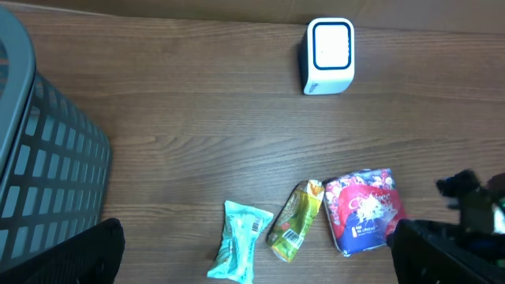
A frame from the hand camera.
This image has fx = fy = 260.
With the white barcode scanner as the goal, is the required motion of the teal packet at (248,220) to the left or to the right in the image?
right

with the teal packet at (248,220) as reference, is the white barcode scanner up or down in the image
up

With respect to the teal packet at (248,220), what is the relative position of the green snack packet at (301,210) along the camera's left/right, up/down and forward/back axes? Give it in meters.
right 0.087 meters; up 0.019 meters; back 0.008 meters

